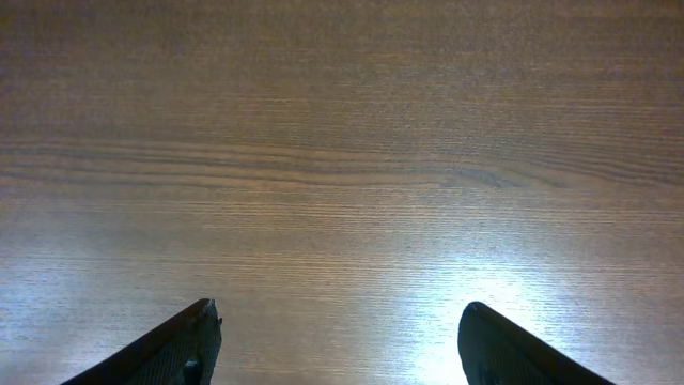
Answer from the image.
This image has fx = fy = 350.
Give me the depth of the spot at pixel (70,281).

~31.2 centimetres

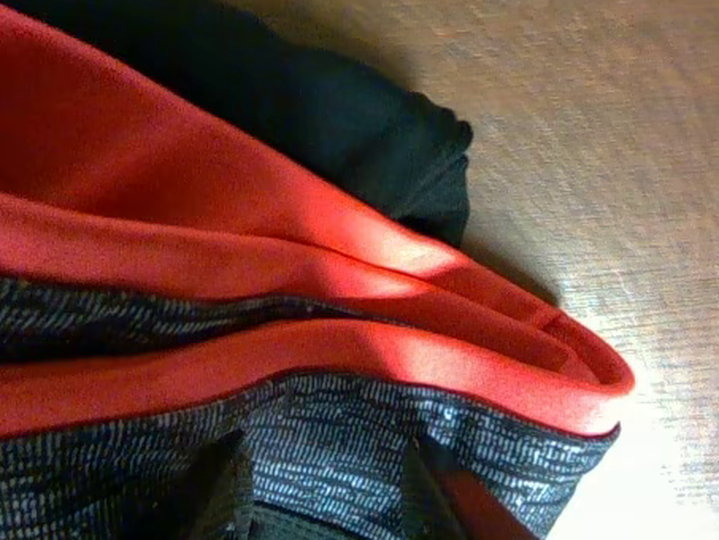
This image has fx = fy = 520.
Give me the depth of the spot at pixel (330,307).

~10.9 centimetres

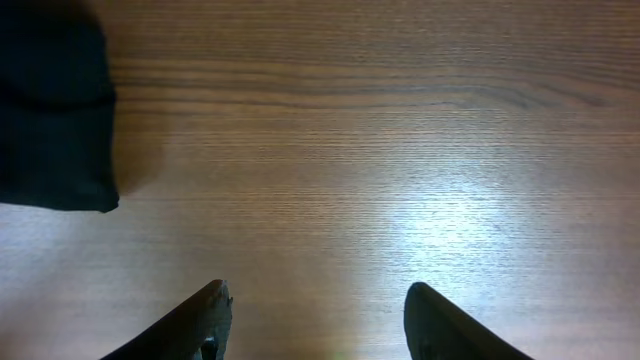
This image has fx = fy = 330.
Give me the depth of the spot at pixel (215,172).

~24.7 centimetres

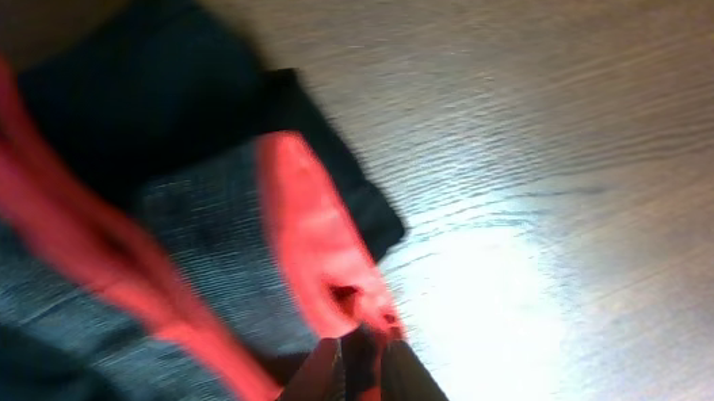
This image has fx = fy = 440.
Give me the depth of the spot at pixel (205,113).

~15.8 centimetres

